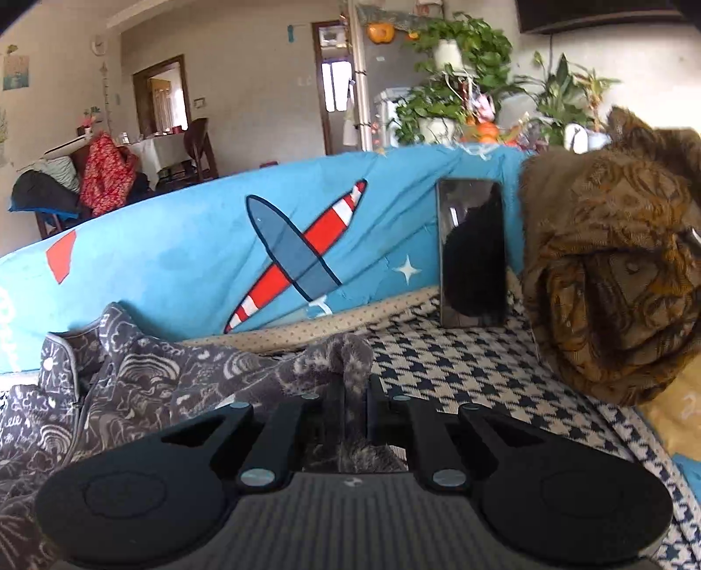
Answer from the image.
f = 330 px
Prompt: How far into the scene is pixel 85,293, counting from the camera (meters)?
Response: 0.294 m

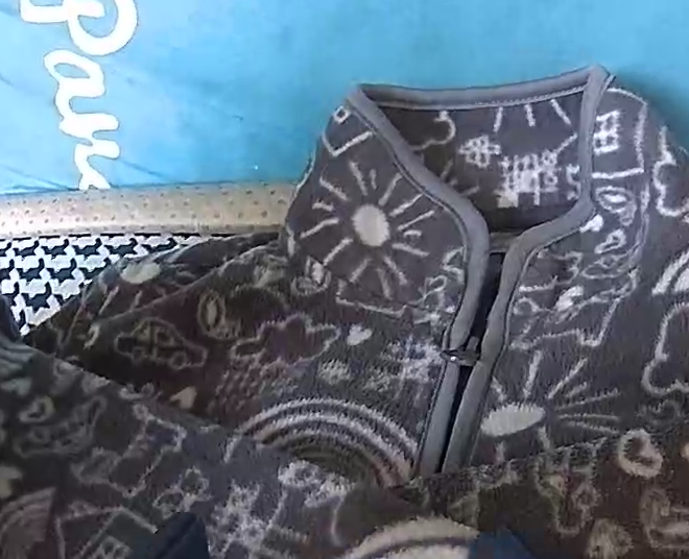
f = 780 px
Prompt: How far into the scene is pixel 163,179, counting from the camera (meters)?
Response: 0.417 m

